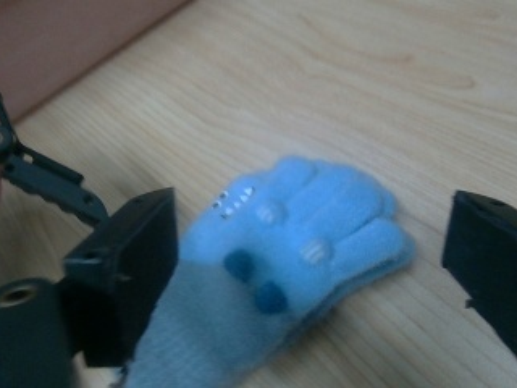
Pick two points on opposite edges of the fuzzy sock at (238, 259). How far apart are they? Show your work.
Actual span ~ 7.1 cm
Edge pixels: (204, 212), (294, 338)
Apparent span = sqrt((294 - 204)**2 + (338 - 212)**2) = 155 px
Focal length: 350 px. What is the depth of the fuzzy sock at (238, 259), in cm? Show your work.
Depth = focal length * actual span / apparent span = 350 * 7.1 / 155 = 16.0 cm
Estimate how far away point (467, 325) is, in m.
0.143
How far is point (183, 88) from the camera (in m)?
0.250
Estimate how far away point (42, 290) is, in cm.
6.3
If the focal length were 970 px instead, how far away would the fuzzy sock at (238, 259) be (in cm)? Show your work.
Depth = focal length * actual span / apparent span = 970 * 7.1 / 155 = 44.4 cm
